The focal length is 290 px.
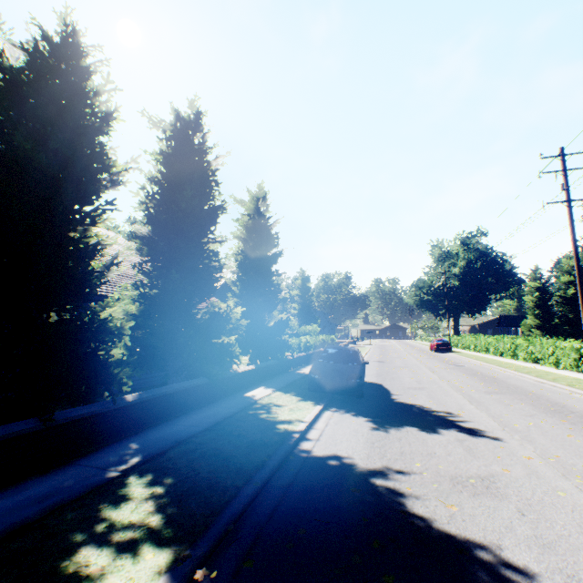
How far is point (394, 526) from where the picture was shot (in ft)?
11.1

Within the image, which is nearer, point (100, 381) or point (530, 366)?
point (100, 381)

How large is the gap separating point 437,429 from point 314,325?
2638cm

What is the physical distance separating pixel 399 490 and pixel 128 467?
4.13 meters

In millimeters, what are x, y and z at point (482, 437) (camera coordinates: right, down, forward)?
(4105, 3145, 6270)

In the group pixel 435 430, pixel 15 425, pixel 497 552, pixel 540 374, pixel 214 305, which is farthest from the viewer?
pixel 540 374

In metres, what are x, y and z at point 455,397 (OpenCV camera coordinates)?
(5.76, 3.71, 10.20)

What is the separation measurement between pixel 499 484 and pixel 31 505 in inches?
250

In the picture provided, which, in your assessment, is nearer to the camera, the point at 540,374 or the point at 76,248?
the point at 76,248

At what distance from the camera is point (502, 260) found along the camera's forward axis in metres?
59.4

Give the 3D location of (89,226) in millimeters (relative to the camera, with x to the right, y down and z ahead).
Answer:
(-4610, -1488, 6660)

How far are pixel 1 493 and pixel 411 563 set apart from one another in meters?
5.11

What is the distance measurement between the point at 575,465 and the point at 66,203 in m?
10.2

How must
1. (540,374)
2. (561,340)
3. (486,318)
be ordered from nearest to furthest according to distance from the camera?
(540,374) → (561,340) → (486,318)

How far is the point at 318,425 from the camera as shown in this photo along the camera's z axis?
7086mm

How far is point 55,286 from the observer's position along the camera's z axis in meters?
5.44

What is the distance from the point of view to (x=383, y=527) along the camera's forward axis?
3.36 meters

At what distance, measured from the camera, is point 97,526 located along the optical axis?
321 cm

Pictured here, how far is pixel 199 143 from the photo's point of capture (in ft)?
37.1

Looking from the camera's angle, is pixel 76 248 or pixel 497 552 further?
pixel 76 248

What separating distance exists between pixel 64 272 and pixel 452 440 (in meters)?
8.31

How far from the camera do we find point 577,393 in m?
11.0

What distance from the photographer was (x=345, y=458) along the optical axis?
5.22 m
